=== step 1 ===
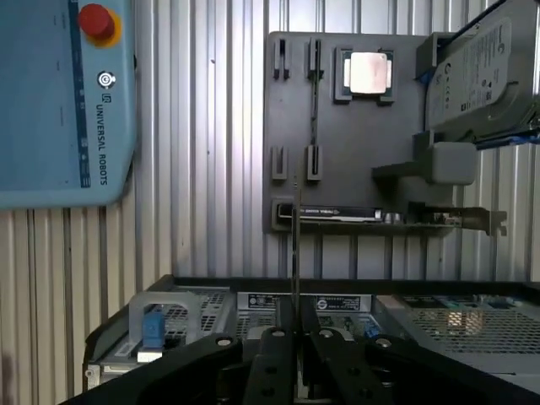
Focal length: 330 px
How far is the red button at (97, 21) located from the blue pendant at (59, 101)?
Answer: I get 8.7cm.
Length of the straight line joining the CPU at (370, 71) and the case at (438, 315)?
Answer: approx 24.6cm
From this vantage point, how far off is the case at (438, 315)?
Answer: It's roughly 29.6cm from the lens.
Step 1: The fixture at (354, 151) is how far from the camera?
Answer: Roughly 35.8cm.
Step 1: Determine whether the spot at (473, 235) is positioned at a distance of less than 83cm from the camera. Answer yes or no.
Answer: yes
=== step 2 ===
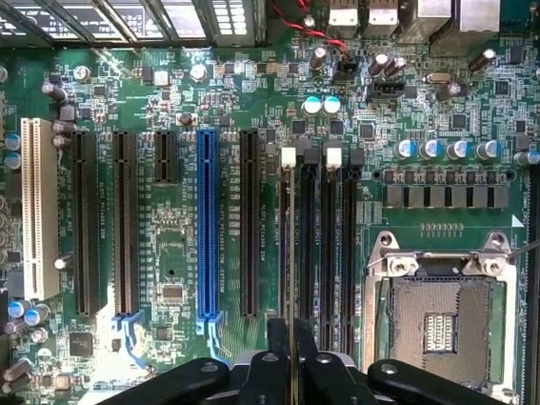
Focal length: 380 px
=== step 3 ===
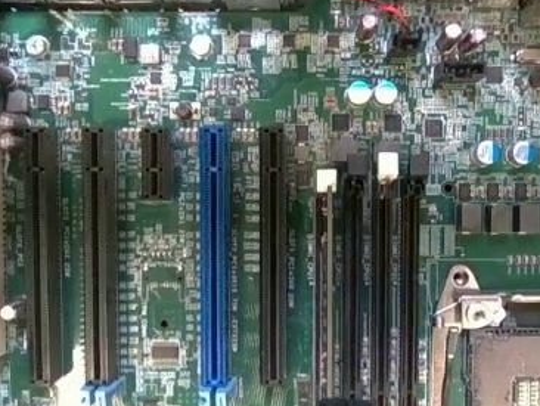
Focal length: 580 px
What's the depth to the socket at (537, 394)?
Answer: Depth: 20.2cm.
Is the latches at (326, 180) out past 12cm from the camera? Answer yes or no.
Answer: yes
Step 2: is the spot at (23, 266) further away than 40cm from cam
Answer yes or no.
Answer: no
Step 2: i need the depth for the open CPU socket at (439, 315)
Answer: Maybe 18.7cm.
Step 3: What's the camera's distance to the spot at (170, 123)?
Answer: About 21.3cm.
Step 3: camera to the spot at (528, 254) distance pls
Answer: About 20.5cm.
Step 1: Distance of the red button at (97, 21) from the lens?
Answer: 30.2cm or so.
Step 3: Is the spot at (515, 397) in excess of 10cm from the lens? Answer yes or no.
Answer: yes
